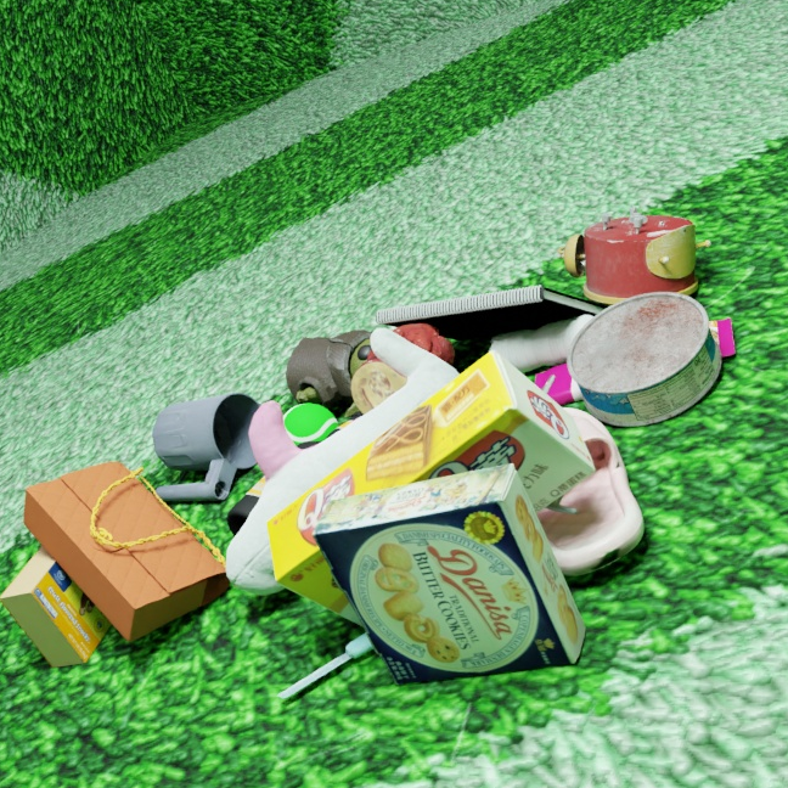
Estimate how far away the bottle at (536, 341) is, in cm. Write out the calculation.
Edge pixels: (490, 344), (593, 318)
Actual span ≈ 10.6 cm
Apparent span = sqrt((593 - 490)^2 + (344 - 318)^2) = 106 px
Focal length ≈ 1120 px
Distance from the camera = focal length * actual span / apparent span = 1120 * 10.6 / 106 = 112.0 cm
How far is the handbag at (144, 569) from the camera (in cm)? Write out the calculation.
Edge pixels: (61, 476), (185, 614)
Actual span ≈ 16.9 cm
Apparent span = sqrt((185 - 61)^2 + (614 - 476)^2) = 186 px
Distance from the camera = focal length * actual span / apparent span = 1120 * 16.9 / 186 = 101.8 cm
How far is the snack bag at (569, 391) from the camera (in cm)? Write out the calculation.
Edge pixels: (539, 388), (734, 333)
Actual span ≈ 19.1 cm
Apparent span = sqrt((734 - 539)^2 + (388 - 333)^2) = 203 px
Distance from the camera = focal length * actual span / apparent span = 1120 * 19.1 / 203 = 105.4 cm
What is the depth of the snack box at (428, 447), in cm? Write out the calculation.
Edge pixels: (297, 594), (554, 399)
Actual span ≈ 24.1 cm
Apparent span = sqrt((554 - 297)^2 + (594 - 399)^2) = 323 px
Distance from the camera = focal length * actual span / apparent span = 1120 * 24.1 / 323 = 83.6 cm
